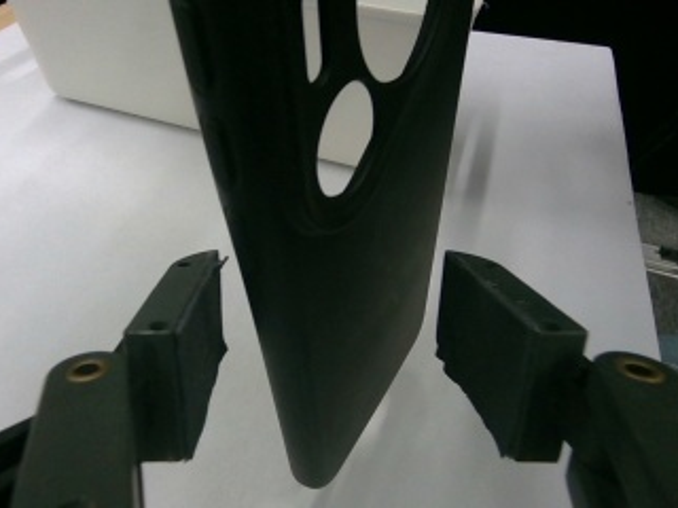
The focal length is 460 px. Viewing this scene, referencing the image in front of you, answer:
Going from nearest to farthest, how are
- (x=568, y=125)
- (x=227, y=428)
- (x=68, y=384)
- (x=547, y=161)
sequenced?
1. (x=68, y=384)
2. (x=227, y=428)
3. (x=547, y=161)
4. (x=568, y=125)

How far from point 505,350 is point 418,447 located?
4.35 inches

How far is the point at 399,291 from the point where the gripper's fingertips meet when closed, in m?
0.019

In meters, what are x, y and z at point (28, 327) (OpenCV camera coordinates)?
(-0.137, 0.032, 0.189)

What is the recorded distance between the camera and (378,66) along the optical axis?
0.218 metres

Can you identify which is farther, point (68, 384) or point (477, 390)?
point (477, 390)

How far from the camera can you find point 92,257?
0.219 meters

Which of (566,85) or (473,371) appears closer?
(473,371)

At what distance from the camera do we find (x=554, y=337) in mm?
72

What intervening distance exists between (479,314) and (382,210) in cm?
2.6

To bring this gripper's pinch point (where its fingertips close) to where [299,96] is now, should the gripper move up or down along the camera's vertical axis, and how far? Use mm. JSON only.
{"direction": "up", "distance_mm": 26}

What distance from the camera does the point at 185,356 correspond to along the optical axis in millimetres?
69

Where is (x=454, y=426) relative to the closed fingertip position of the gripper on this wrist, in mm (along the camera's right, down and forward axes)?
(45, 60, 69)

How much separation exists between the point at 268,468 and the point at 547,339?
0.409ft

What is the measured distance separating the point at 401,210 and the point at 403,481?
113mm

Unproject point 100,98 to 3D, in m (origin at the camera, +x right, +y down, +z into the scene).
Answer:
(-0.159, -0.104, 0.290)

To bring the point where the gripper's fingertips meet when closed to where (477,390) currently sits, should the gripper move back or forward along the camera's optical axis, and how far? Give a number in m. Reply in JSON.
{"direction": "back", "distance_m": 0.024}

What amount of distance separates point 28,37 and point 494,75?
1.122 ft

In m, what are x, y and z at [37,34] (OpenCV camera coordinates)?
(-0.187, -0.136, 0.264)

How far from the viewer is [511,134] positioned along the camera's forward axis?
327 millimetres

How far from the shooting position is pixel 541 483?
6.73 inches

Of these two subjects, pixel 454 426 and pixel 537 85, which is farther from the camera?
pixel 537 85

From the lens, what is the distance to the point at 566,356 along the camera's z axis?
7.3cm

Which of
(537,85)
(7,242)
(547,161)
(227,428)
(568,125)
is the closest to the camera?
(227,428)

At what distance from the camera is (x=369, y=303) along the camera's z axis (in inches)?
3.83

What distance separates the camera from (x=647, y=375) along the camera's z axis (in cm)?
6.8

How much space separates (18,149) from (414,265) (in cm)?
27.4
